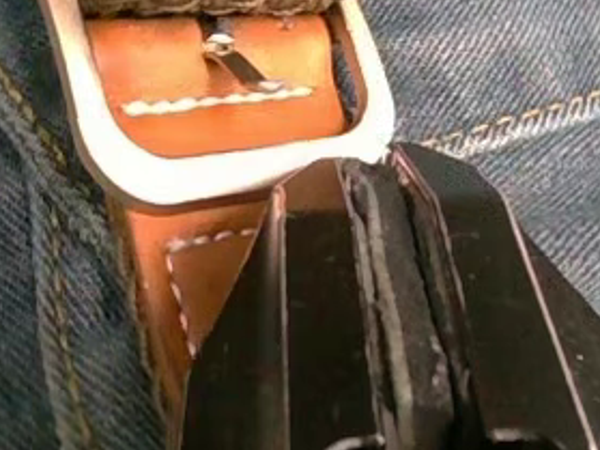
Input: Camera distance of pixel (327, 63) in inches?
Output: Around 4.4 inches.
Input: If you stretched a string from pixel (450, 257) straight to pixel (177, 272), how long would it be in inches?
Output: Around 1.4 inches.
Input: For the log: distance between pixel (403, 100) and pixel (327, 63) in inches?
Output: Around 0.5 inches.
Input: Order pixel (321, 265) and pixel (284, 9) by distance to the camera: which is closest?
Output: Pixel (321, 265).
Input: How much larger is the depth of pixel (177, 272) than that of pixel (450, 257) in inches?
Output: Around 1.0 inches.
